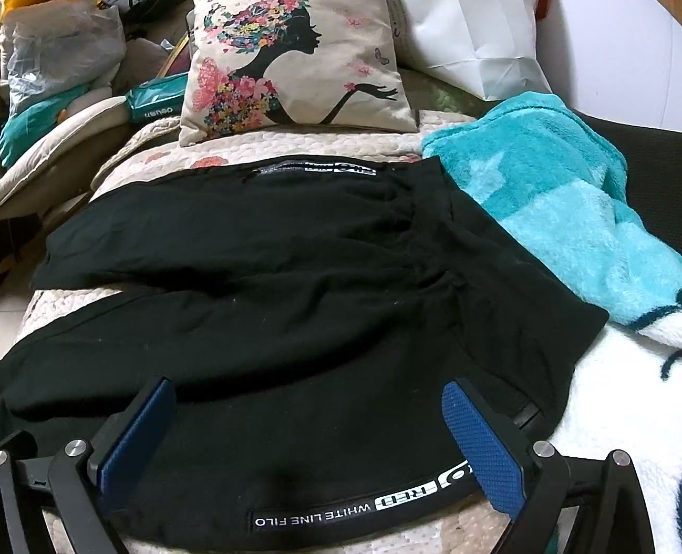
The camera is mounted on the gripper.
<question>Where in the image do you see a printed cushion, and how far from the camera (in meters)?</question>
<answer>292,54, 0.391 metres</answer>
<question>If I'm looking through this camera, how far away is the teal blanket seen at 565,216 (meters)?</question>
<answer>0.184 metres</answer>
